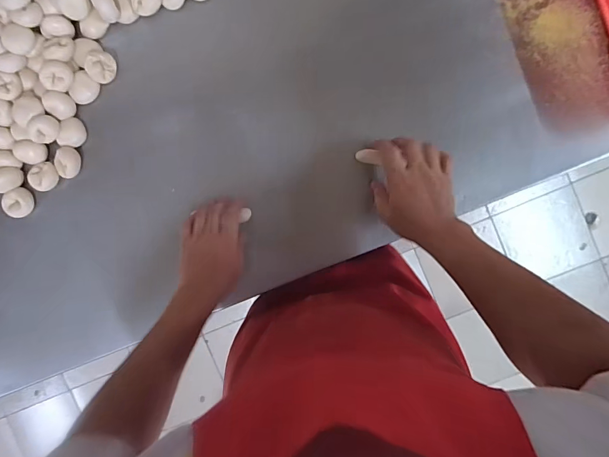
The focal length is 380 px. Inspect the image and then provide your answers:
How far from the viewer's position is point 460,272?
48.3 centimetres

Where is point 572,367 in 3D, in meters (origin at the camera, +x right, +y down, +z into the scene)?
(0.249, 0.131, 0.397)

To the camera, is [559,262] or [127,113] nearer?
[127,113]

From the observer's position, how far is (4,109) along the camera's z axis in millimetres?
529

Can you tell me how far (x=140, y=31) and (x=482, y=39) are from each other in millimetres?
523

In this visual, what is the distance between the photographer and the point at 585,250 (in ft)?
5.162

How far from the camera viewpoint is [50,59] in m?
0.515

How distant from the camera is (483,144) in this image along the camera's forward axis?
61.6cm

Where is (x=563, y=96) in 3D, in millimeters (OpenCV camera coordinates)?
(381, -199, 618)

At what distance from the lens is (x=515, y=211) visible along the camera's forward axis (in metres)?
1.513

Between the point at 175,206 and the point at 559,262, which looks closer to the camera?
the point at 175,206

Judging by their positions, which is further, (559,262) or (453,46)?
(559,262)

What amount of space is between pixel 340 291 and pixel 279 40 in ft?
1.322

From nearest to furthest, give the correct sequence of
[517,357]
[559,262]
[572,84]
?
[517,357]
[572,84]
[559,262]

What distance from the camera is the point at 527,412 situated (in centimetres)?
25.5

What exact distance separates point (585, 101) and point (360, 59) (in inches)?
13.48

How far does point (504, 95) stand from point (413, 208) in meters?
0.248

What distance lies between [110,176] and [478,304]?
1.869 feet

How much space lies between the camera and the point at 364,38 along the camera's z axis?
0.588m

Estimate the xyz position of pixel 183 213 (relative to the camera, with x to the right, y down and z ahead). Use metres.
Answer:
(-0.210, -0.026, 0.621)

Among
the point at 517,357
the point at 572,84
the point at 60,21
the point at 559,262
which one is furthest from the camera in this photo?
the point at 559,262

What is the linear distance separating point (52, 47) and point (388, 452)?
0.642 meters

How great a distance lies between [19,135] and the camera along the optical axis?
1.768 feet
